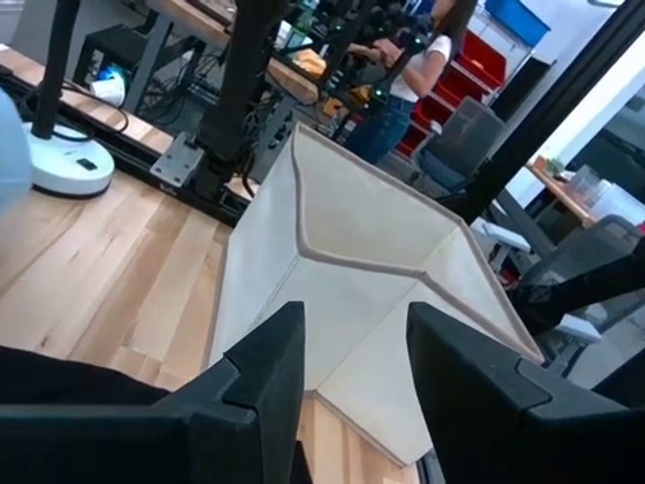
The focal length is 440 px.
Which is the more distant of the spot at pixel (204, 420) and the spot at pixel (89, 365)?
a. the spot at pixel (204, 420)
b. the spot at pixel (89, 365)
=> b.
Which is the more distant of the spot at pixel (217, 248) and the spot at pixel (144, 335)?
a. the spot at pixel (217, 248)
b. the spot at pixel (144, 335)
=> a.
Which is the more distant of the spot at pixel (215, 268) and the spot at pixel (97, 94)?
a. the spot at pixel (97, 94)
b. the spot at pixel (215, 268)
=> a.
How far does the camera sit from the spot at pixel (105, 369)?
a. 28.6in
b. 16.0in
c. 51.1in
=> b.
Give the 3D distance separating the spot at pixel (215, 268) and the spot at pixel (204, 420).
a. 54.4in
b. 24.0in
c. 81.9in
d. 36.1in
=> b.
